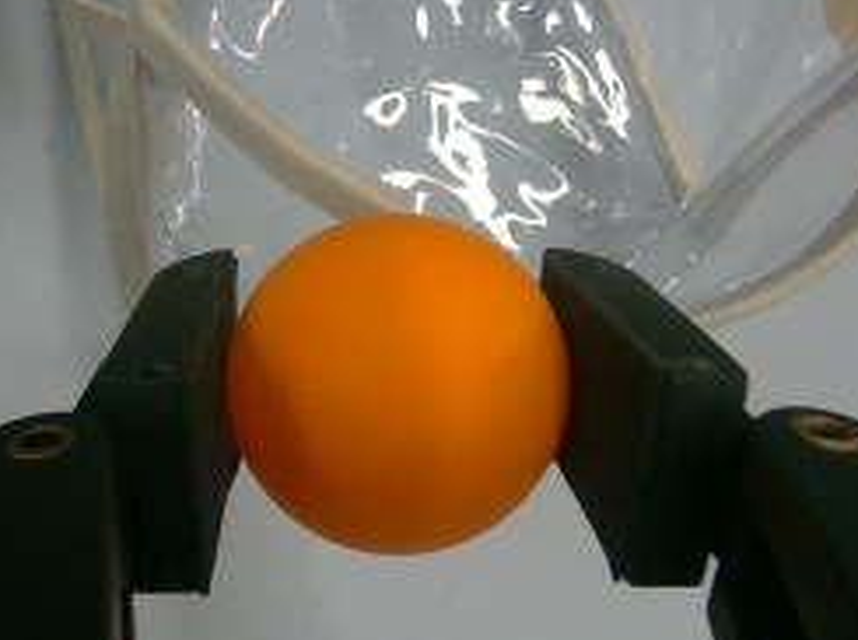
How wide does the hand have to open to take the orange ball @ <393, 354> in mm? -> 41
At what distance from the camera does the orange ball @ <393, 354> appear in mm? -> 86
